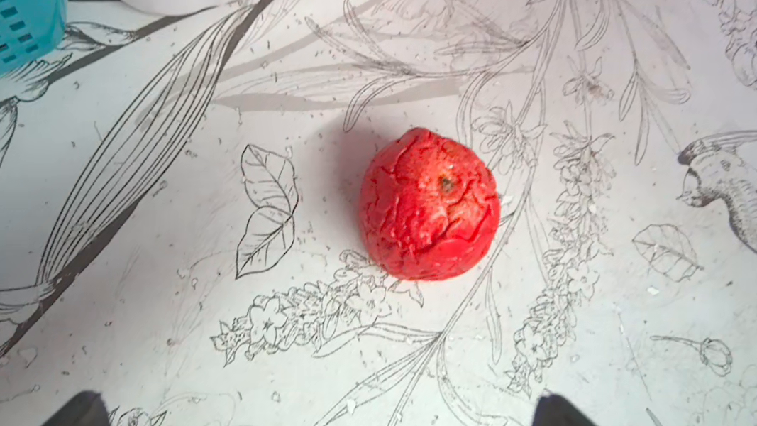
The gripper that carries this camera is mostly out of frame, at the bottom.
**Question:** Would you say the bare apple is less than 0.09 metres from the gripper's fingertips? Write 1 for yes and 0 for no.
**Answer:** 0

